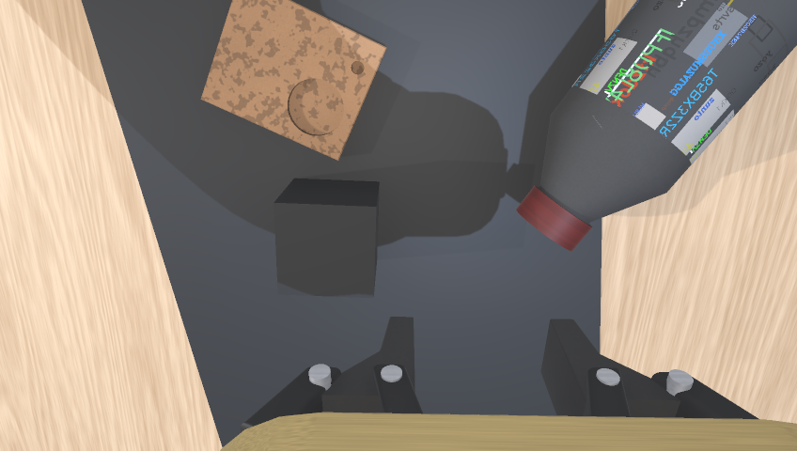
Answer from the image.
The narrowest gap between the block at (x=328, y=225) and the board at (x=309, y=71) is 11 mm.
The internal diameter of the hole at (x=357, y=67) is 6 mm.
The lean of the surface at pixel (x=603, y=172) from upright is 57°.
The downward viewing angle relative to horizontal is 71°.
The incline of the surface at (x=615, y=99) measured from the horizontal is 46°.
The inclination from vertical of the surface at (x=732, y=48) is 86°.
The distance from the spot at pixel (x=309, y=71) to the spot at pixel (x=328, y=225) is 68 mm.
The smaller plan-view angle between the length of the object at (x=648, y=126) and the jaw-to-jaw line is 57°.
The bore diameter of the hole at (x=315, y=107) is 25 mm.
